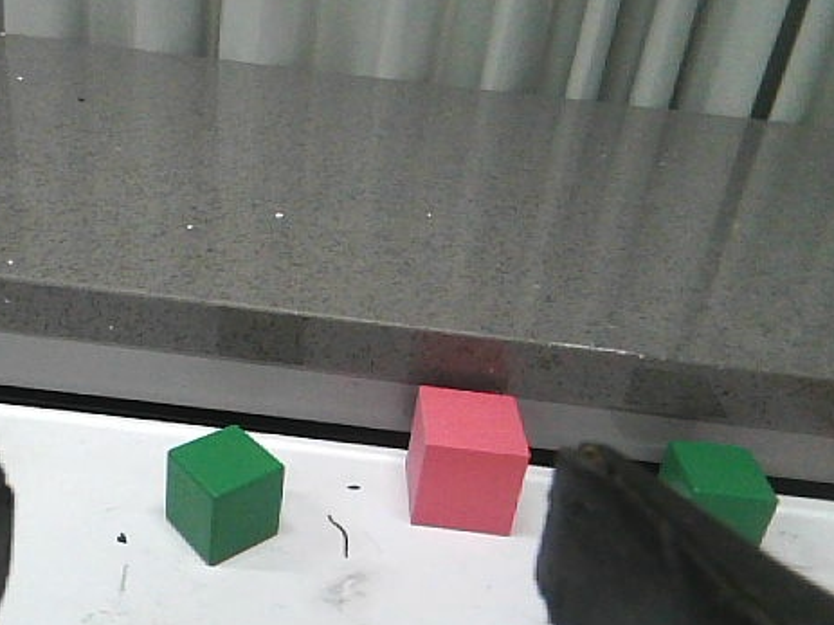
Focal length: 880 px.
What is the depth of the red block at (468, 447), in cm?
52.7
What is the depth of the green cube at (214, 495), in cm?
51.5
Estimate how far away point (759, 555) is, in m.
0.082
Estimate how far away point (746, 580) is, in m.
0.078
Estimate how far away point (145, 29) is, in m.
1.121
